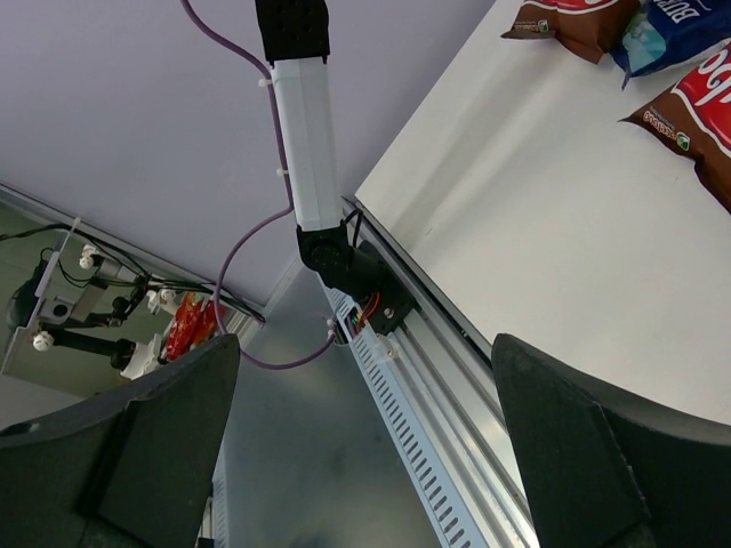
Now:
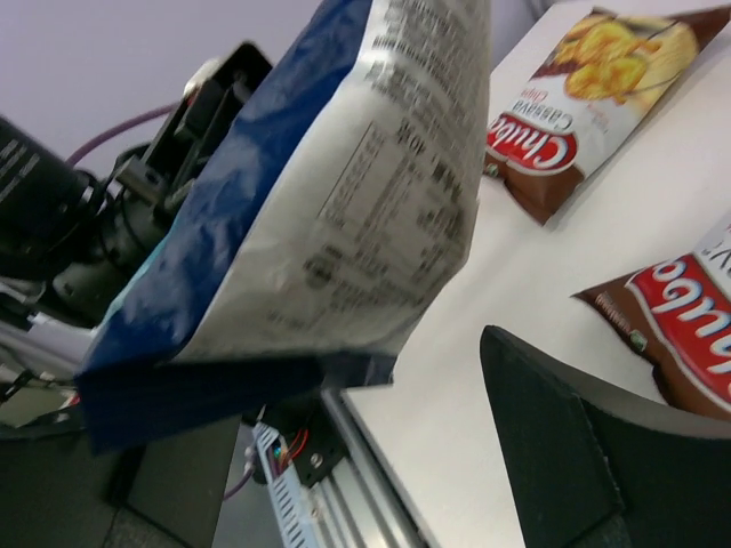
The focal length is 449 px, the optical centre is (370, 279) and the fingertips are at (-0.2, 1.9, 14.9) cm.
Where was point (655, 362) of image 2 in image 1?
[698, 156]
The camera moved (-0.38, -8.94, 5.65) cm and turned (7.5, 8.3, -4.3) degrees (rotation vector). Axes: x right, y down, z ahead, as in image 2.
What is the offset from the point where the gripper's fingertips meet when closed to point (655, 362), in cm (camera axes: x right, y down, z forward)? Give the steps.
Same point in image 1: (698, 156)
Lens distortion: small
Corrected for the turn = (698, 156) rotated by (-7.5, -8.3, 4.3) degrees = (607, 245)
Parallax in y = 245 − 362 = -117 px
Pixels from centre = 245 − 279 = -34 px
Depth = (focal length × move down − pixels from centre × move ahead) / parallax = (449 × (-8.94) − (-34) × 5.65) / (-117) = (-4014.06 − (-192.1)) / (-117) = -3821.96 / (-117) = 32.7 cm
Right of the camera ≈ 21.1 cm
Down from the camera ≈ 6.2 cm
From the fingertips = (right, down, depth) − fingertips = (21.1, 6.2, 32.7) − (-0.2, 1.9, 14.9) = (21.3, 4.3, 17.8) cm
Between the fingers? no
